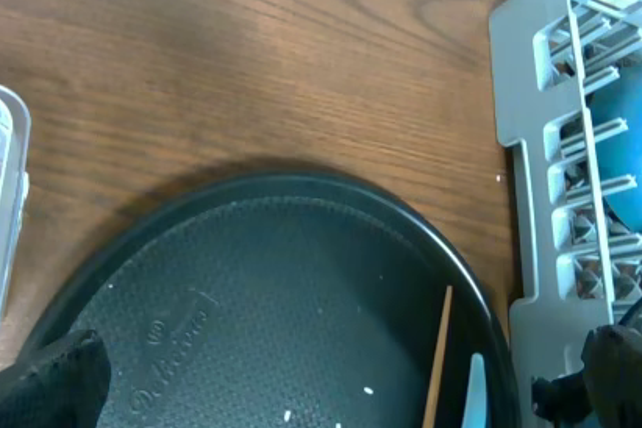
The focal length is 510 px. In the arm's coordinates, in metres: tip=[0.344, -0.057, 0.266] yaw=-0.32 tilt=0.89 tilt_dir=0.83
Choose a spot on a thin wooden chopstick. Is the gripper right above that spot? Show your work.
Thin wooden chopstick: at (447, 303)
Going straight down, the gripper lands at: (158, 349)
Offset right in the picture ≈ 0.225 m
Offset up in the picture ≈ 0.038 m
Picture right, in the arm's axes = (cos(yaw), sin(yaw)) = (cos(-0.32), sin(-0.32)) = (0.949, -0.315)
Picture up, in the arm's axes = (-sin(yaw), cos(yaw)) = (0.315, 0.949)
Move = offset right × picture right + offset up × picture up = 0.225 × (0.949, -0.315) + 0.038 × (0.315, 0.949) = (0.225, -0.035) m
Goal = tip + move = (0.344, -0.057) + (0.225, -0.035) = (0.569, -0.092) m
Distance to move = √(0.225² + (-0.035)²) = 0.228 m
Lined up (within 0.02 m)? 0.228 ≥ 0.02, so no
